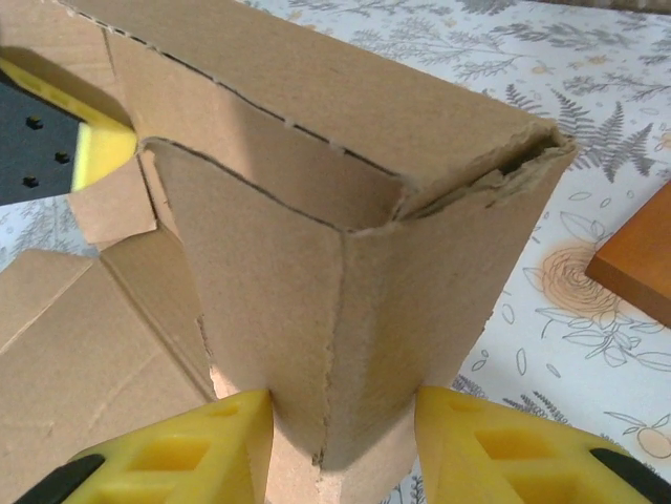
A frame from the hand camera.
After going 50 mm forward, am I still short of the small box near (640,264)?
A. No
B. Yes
B
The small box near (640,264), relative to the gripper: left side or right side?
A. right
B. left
A
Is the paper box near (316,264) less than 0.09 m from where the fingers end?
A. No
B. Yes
B
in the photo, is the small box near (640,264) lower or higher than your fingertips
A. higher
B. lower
A
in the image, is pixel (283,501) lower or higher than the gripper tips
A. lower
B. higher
A
